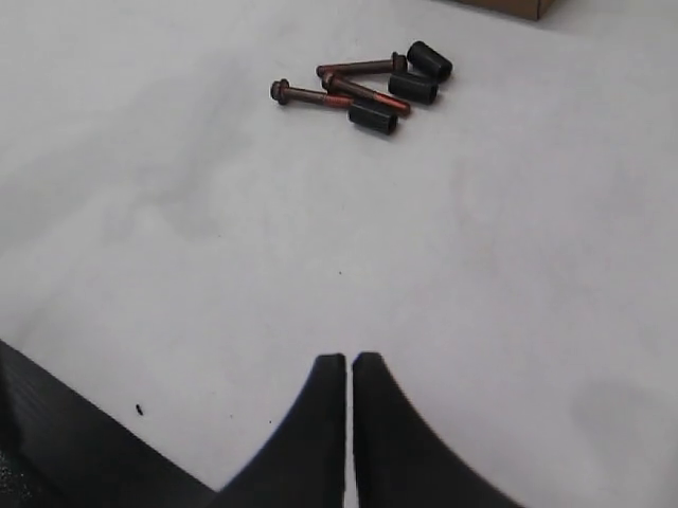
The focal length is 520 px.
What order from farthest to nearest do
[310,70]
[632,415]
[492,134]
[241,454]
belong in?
[310,70]
[492,134]
[241,454]
[632,415]

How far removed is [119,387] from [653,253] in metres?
0.340

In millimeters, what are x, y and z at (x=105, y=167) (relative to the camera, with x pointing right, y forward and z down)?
(-199, 437, -53)

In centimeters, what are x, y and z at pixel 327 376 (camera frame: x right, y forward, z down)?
(-0.3, 10.2, 2.8)

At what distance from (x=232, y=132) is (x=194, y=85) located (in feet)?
0.239

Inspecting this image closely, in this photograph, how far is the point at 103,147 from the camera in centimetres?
44.8

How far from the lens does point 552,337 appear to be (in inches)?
11.61

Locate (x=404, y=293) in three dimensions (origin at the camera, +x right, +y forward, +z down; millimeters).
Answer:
(37, 326, 39)

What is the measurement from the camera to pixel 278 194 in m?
0.384

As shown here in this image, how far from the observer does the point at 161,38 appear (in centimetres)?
49.8

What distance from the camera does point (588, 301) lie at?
0.982 ft

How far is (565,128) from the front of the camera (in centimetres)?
35.4

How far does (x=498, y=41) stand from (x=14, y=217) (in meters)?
0.415

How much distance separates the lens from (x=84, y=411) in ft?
1.115

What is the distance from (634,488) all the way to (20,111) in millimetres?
561

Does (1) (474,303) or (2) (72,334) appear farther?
(2) (72,334)

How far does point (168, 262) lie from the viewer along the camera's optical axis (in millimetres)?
379

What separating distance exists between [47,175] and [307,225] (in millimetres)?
247

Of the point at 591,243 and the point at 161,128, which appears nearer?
the point at 591,243

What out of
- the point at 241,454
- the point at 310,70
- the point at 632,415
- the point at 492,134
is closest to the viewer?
the point at 632,415

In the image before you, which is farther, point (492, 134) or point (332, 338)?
point (492, 134)

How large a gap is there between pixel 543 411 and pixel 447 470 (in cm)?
23.3

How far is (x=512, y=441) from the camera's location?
276 millimetres
